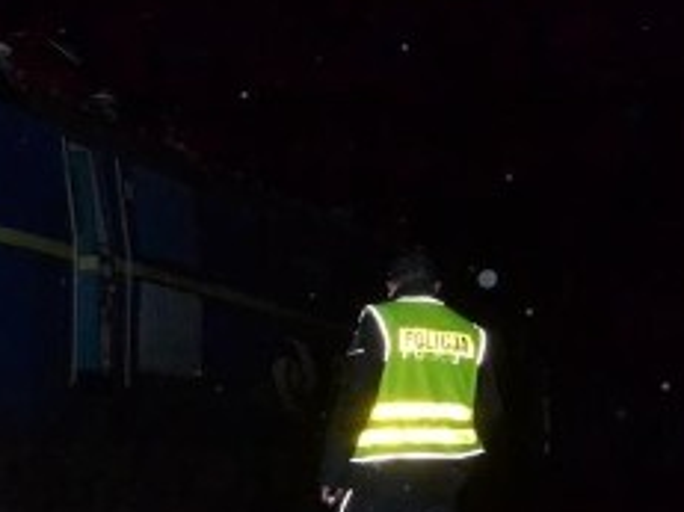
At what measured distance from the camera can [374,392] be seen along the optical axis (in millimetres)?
6277

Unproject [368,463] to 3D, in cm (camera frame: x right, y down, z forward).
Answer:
(11, 83, 634)

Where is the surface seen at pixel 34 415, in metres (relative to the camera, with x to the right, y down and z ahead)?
(-1.89, 0.98, 9.52)

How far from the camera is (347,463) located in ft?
20.8

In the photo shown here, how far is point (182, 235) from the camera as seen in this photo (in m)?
11.2

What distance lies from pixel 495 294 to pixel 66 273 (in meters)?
10.3

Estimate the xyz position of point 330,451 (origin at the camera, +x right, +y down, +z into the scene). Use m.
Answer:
(-0.05, 0.78, 6.33)

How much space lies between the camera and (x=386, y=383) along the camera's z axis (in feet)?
20.6

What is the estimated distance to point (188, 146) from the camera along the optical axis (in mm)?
11866

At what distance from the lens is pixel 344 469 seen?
6329mm

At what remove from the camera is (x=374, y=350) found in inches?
249

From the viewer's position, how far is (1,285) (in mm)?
9258

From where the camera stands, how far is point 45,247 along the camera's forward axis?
9.64 metres
